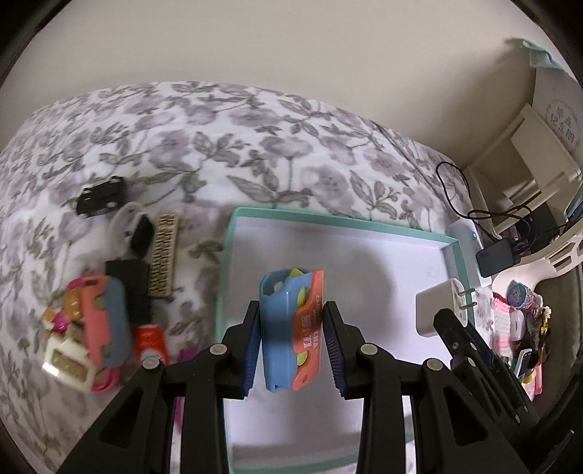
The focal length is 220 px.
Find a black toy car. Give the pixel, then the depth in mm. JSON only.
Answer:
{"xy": [102, 197], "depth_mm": 164}

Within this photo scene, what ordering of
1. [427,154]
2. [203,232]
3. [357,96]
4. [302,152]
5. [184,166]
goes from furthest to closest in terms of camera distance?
[427,154]
[357,96]
[302,152]
[184,166]
[203,232]

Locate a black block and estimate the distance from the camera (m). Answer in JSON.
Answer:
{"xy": [129, 288], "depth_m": 0.142}

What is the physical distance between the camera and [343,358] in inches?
3.00

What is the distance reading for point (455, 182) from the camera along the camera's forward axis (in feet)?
1.188

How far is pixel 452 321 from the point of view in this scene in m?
0.124

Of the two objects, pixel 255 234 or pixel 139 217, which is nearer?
pixel 139 217

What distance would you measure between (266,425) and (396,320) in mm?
164

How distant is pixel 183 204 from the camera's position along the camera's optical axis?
20.7 cm

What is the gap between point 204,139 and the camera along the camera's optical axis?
9.74 inches

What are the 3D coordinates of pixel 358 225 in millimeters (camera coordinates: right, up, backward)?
(68, 25, -217)

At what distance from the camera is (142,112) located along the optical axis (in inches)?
9.82

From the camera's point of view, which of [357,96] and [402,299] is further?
[357,96]

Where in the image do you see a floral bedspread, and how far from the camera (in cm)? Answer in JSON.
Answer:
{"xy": [219, 139], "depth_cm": 25.2}

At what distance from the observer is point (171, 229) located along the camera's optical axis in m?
0.182

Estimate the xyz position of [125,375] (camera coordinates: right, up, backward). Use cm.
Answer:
(-14.5, -10.9, -13.3)

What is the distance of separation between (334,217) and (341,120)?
234 mm

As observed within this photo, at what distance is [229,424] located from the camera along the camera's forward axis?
0.140 metres

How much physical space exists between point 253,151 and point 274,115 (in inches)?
3.68

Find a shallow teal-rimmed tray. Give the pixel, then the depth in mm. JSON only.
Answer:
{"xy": [452, 255], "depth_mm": 251}
